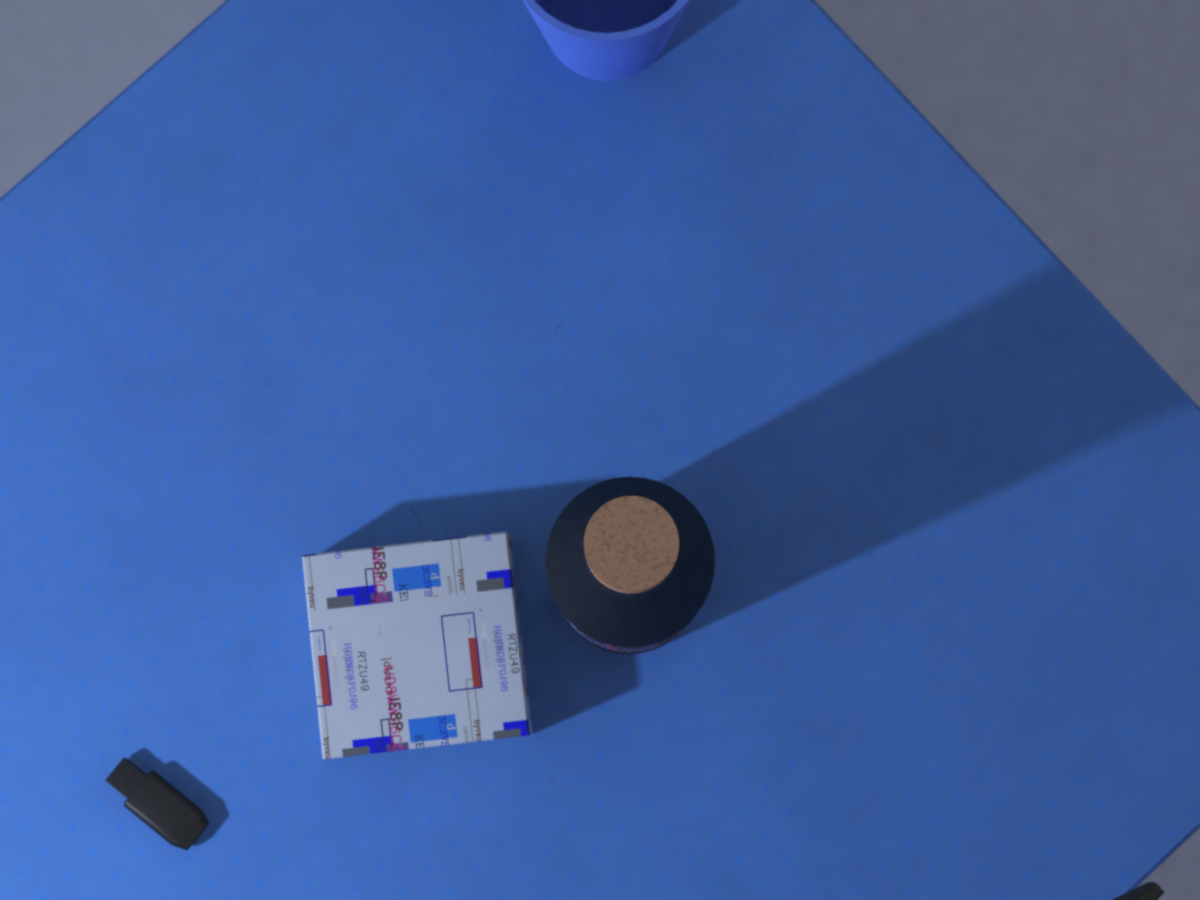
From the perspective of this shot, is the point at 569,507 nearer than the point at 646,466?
Yes

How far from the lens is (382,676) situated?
0.942 meters

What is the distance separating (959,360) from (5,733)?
0.422 metres

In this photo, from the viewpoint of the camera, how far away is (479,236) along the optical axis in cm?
98.8

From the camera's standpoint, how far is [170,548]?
3.198ft

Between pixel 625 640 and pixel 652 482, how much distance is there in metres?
0.056

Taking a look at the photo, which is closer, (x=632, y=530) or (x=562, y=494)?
(x=632, y=530)

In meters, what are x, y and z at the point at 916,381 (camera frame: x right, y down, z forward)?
(0.131, -0.028, 0.980)

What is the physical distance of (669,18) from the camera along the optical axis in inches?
35.15

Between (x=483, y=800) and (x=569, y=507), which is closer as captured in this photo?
(x=569, y=507)

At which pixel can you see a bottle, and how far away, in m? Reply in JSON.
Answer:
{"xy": [630, 564], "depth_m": 0.741}

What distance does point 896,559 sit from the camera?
3.188ft

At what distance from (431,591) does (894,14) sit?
1.056 meters

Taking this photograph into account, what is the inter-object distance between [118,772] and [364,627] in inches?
4.68

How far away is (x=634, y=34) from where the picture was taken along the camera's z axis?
892mm

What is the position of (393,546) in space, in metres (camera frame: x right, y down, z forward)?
(-0.083, 0.039, 0.947)

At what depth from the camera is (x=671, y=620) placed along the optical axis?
0.820 metres

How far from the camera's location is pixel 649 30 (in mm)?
892
